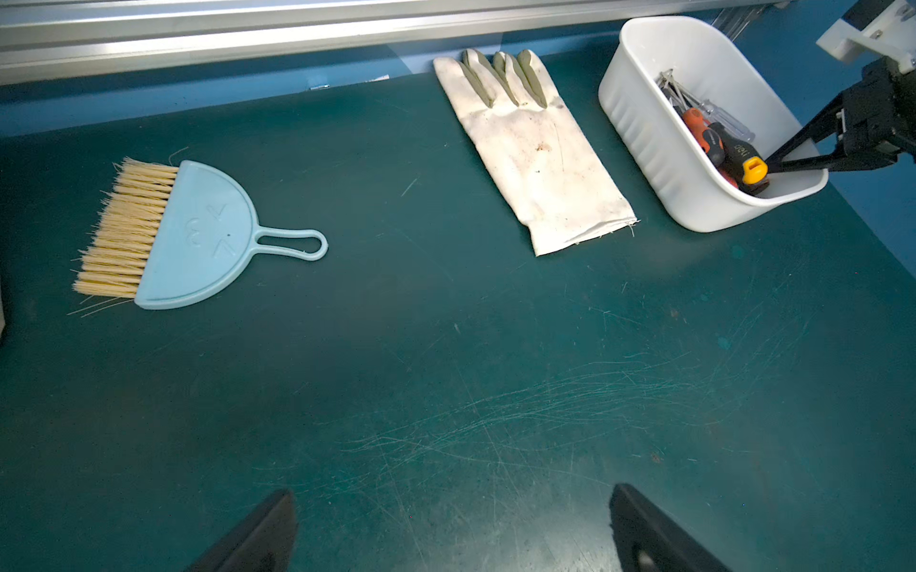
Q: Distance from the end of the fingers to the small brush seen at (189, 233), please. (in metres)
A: 0.259
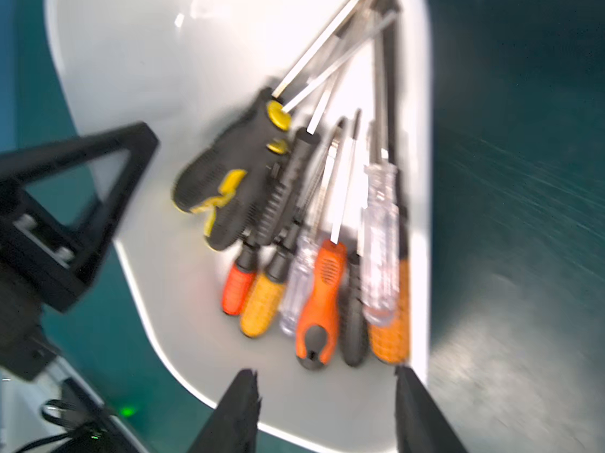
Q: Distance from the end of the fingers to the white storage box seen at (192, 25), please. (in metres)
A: 0.180
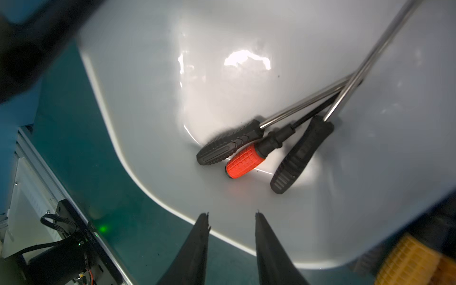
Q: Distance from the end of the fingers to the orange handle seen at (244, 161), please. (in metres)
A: 0.057
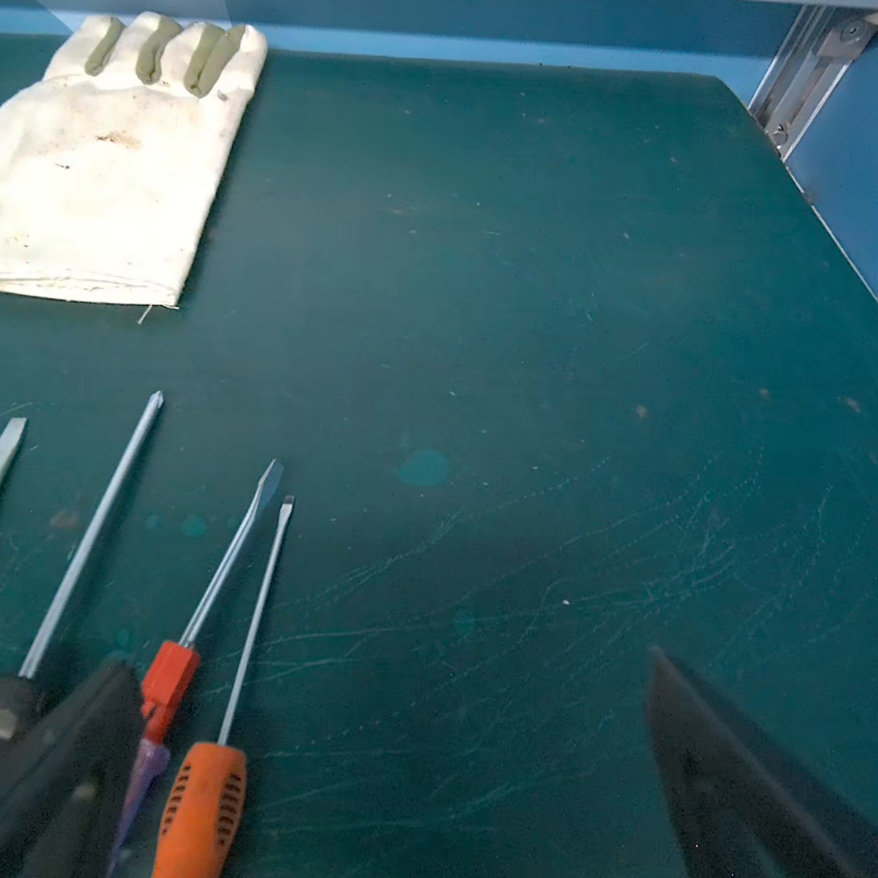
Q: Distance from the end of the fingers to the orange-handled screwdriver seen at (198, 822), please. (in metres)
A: 0.079
